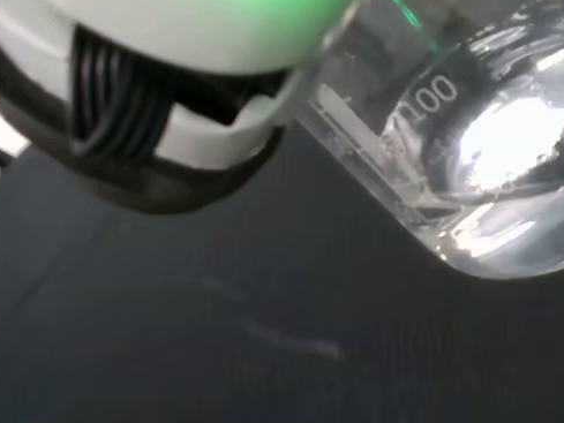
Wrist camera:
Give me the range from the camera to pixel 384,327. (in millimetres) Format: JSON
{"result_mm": 277}
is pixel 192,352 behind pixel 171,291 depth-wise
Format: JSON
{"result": false}
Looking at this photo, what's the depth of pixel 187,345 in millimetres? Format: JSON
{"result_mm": 336}
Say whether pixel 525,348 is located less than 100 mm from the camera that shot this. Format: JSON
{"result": false}
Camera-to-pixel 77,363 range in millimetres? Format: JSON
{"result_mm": 373}
